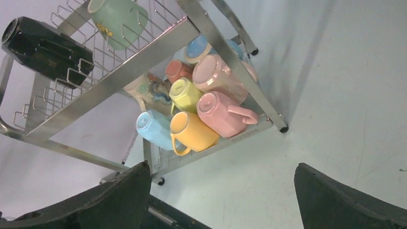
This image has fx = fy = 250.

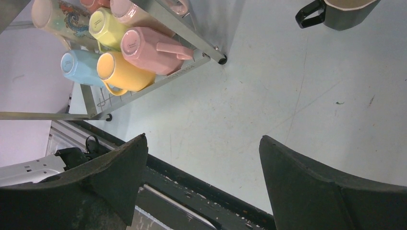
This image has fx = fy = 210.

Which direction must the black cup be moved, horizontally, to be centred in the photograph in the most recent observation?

left

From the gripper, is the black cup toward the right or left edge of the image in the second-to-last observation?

left

